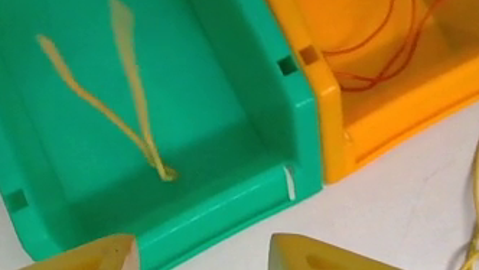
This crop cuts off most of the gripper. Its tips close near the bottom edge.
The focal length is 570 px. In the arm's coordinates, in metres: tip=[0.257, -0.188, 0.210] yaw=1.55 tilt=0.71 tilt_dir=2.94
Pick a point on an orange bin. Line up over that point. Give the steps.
Orange bin: pixel (460, 9)
Going straight down, the gripper lands at: (150, 223)
Error right in the picture ≈ 0.160 m
Error up in the picture ≈ 0.102 m
Picture right, in the arm's axes = (cos(yaw), sin(yaw)) = (cos(1.55), sin(1.55)) = (0.021, 1.000)
Picture up, in the arm's axes = (-sin(yaw), cos(yaw)) = (-1.000, 0.021)
Move = error right · picture right + error up · picture up = 0.160 · (0.021, 1.000) + 0.102 · (-1.000, 0.021) = (-0.099, 0.162) m
New position = tip + move = (0.257, -0.188) + (-0.099, 0.162) = (0.158, -0.026) m
Length of the move = √((-0.099)² + 0.162²) = 0.190 m
Lined up to begin with (within 0.02 m)? 0.190 ≥ 0.02, so no
